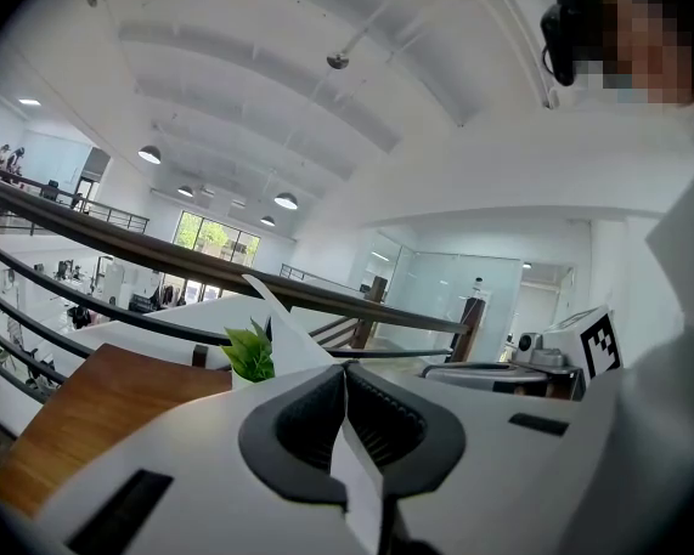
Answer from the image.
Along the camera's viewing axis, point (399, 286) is 4462 millimetres out.
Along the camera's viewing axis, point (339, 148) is 3251 millimetres out.
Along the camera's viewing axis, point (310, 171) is 4040 millimetres out.
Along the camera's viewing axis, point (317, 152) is 3441 millimetres out.
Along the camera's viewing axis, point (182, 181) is 3941 millimetres out.
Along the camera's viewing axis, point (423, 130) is 2367 millimetres out.
